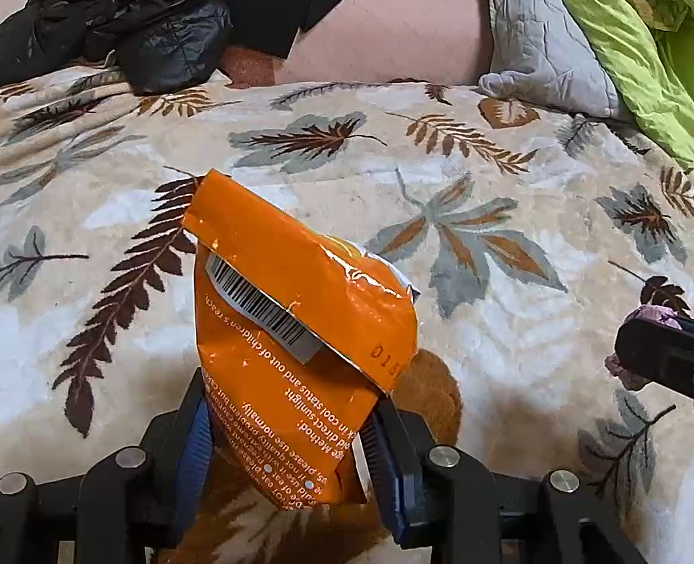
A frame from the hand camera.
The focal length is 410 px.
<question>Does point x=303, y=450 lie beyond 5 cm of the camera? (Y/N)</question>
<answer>Y</answer>
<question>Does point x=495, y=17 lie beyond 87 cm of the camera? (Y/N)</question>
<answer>N</answer>
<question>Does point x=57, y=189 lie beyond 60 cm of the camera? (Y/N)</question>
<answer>N</answer>
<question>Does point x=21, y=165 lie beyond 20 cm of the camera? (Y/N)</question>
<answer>Y</answer>
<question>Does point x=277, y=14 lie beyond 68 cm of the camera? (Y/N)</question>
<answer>N</answer>
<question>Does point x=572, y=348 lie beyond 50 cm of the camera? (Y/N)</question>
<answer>N</answer>
